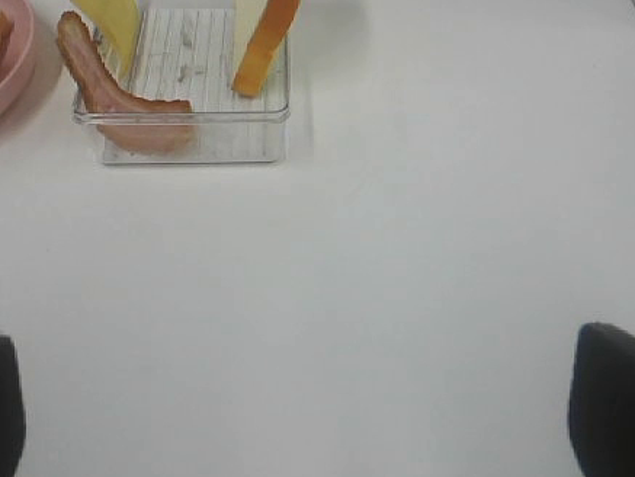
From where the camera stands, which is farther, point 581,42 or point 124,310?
point 581,42

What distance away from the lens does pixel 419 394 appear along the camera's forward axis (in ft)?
1.25

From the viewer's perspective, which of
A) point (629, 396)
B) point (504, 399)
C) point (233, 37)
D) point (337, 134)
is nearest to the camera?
point (629, 396)

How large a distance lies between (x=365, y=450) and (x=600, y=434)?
258mm

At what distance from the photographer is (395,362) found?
0.39m

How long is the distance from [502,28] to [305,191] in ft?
0.75

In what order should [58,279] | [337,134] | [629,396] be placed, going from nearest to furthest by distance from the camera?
1. [629,396]
2. [58,279]
3. [337,134]

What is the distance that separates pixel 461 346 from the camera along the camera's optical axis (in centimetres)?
39.8

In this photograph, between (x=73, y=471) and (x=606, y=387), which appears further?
(x=73, y=471)

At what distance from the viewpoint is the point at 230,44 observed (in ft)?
1.80

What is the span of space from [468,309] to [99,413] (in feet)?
0.67

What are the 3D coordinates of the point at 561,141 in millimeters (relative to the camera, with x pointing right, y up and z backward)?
(164, 65, -495)

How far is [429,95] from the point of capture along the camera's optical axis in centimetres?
52.1

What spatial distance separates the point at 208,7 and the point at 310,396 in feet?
1.13

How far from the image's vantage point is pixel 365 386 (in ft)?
1.25

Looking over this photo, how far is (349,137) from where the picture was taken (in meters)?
0.49

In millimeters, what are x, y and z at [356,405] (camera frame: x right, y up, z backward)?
(20, -84, -376)

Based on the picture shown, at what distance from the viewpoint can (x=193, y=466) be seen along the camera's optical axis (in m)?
0.35

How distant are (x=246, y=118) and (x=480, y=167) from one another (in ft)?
0.52

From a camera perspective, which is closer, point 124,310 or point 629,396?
point 629,396

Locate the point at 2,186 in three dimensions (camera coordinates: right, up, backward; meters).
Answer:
(-0.202, 0.033, -0.459)

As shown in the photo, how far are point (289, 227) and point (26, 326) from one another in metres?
0.16

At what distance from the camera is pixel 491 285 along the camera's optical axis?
0.42 meters
